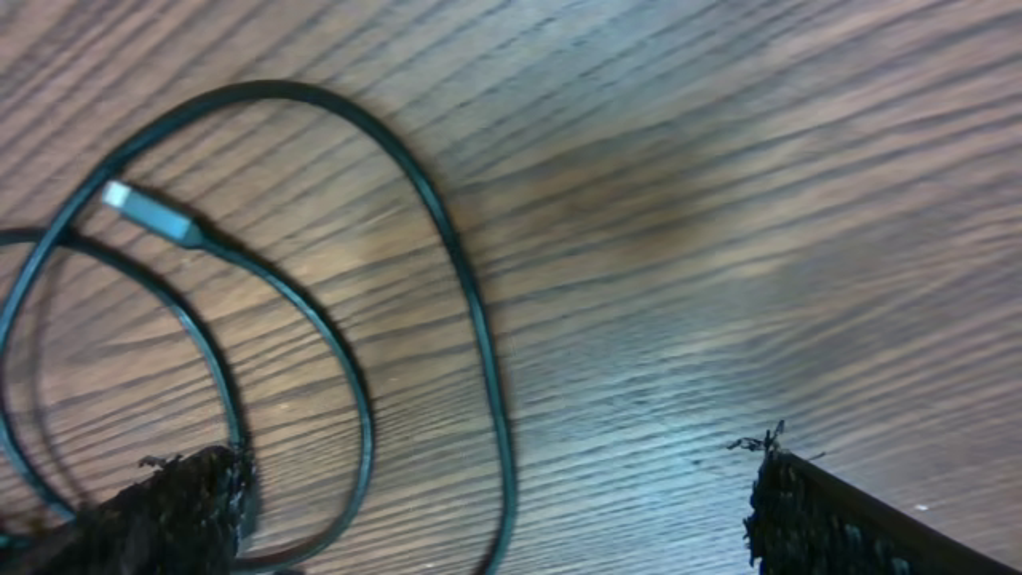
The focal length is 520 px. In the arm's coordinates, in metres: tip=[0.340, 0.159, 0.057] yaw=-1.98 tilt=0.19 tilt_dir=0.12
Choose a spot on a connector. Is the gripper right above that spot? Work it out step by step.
Connector: at (162, 218)
Going straight down, the gripper lands at: (528, 345)
Error right in the image ~ -0.111 m
Error up in the image ~ 0.037 m
Image right, in the arm's axes = (cos(yaw), sin(yaw)) = (cos(-1.98), sin(-1.98)) = (-0.398, -0.917)
Image up, in the arm's axes = (-sin(yaw), cos(yaw)) = (0.917, -0.398)
Move = error right * image right + error up * image up = -0.111 * (-0.398, -0.917) + 0.037 * (0.917, -0.398) = (0.078, 0.087) m
Target = tip + move = (0.340, 0.159) + (0.078, 0.087) = (0.418, 0.246) m
Distance to move = sqrt(0.078**2 + 0.087**2) = 0.117 m
Lined up (within 0.02 m)? 0.117 >= 0.02, so no
